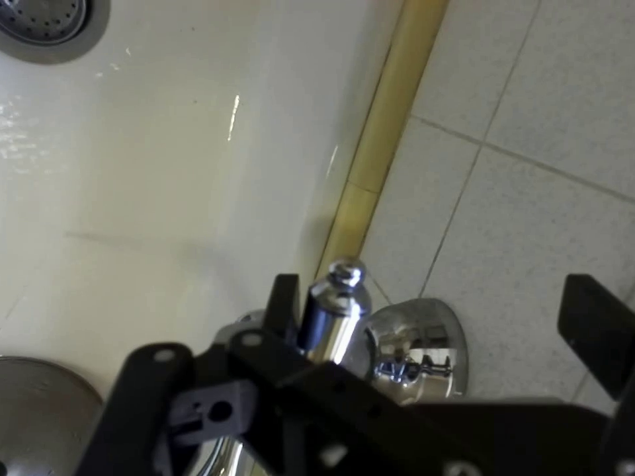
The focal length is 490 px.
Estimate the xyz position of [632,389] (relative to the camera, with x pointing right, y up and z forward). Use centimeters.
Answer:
(5.8, -2.8, 8.7)

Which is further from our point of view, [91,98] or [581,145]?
[91,98]

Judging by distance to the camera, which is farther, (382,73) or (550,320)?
(382,73)

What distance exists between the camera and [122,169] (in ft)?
1.522

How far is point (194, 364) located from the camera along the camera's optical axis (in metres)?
0.110

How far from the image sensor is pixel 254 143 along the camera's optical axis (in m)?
0.463

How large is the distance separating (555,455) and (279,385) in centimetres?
5.0

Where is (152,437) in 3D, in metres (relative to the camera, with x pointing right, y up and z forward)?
(-0.028, -0.034, 0.085)

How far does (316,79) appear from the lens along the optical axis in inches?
14.67

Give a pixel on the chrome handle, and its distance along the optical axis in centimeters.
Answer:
(336, 317), 14.3 centimeters

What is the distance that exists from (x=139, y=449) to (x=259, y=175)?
0.379 meters

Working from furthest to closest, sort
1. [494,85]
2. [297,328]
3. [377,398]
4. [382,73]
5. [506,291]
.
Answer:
[382,73] > [494,85] > [506,291] > [297,328] > [377,398]

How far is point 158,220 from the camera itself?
1.602 ft

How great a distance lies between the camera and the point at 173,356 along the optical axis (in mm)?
107

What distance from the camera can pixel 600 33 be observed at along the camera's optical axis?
0.614 ft

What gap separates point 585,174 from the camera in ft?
0.596

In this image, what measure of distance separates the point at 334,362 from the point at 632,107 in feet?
0.484

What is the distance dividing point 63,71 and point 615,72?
0.419 metres
